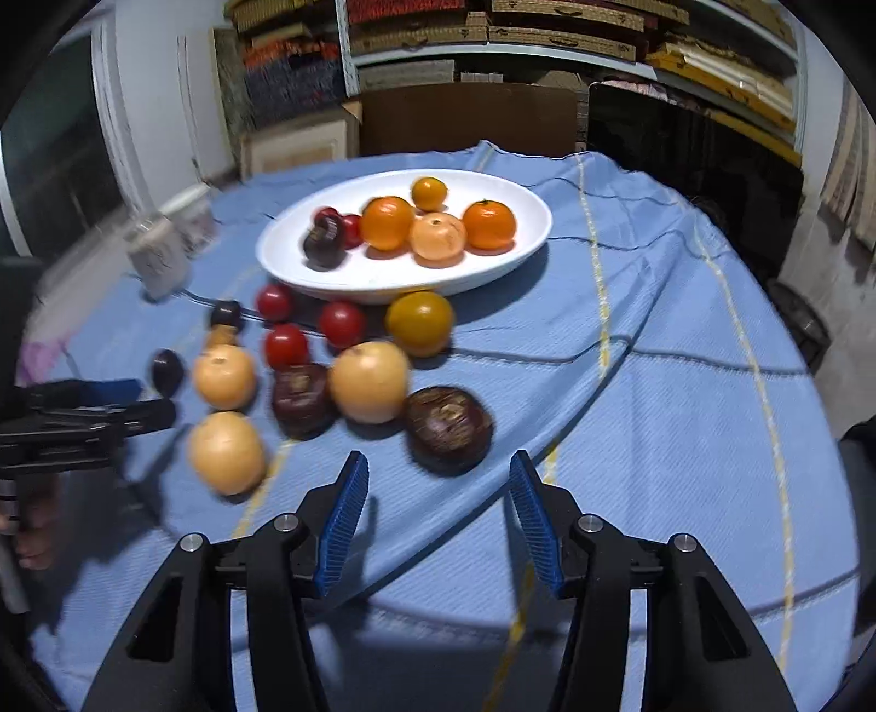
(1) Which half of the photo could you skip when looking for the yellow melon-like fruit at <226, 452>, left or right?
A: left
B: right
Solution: B
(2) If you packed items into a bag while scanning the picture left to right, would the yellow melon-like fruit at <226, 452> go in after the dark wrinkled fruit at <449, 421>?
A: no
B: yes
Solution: A
